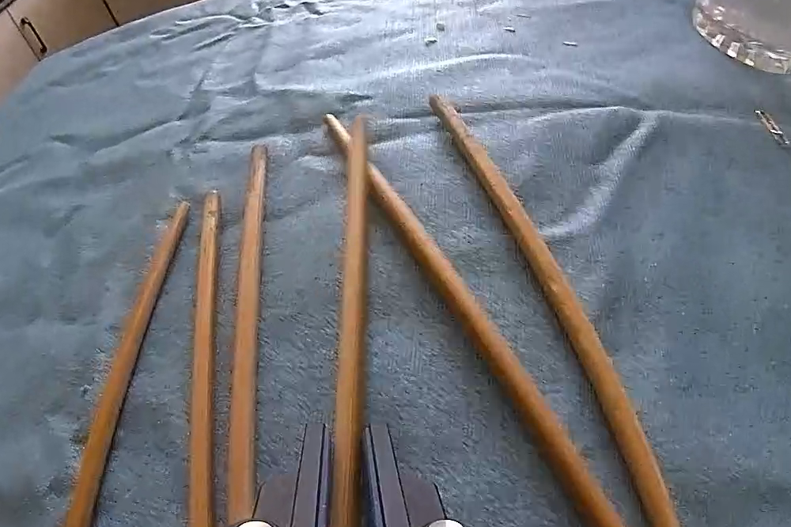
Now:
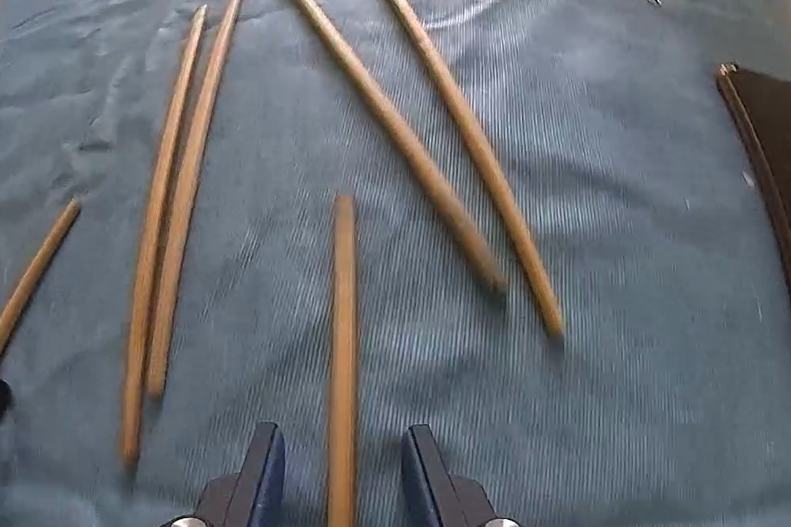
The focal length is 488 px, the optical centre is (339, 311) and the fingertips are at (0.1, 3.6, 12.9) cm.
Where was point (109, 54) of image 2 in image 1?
[96, 259]
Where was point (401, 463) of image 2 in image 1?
out of view
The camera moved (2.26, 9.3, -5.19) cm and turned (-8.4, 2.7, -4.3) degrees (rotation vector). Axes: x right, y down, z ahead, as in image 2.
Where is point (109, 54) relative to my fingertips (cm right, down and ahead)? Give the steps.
In image 1: (96, 259)
Lens distortion: too large to triangulate
Depth by eye ≈ 23.7 cm
Right of the camera ≈ -13.7 cm
Down from the camera ≈ -15.3 cm
Offset = (right, down, depth) - fingertips = (-13.7, -15.3, 23.7) - (0.1, 3.6, 12.9) = (-13.8, -18.9, 10.8) cm
Between the fingers? no
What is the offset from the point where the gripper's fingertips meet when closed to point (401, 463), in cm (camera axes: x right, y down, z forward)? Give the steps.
In image 1: out of view, so can't triangulate
Depth by eye ≈ 12.4 cm
Right of the camera = (x - centre x) * depth / focal length = (401 - 339) * 12.4 / 488 = 1.6 cm
Down from the camera = (y - centre y) * depth / focal length = (463 - 311) * 12.4 / 488 = 3.9 cm
Offset = (right, down, depth) - fingertips = (1.6, 3.9, 12.4) - (0.1, 3.6, 12.9) = (1.5, 0.3, -0.5) cm
Between the fingers? yes
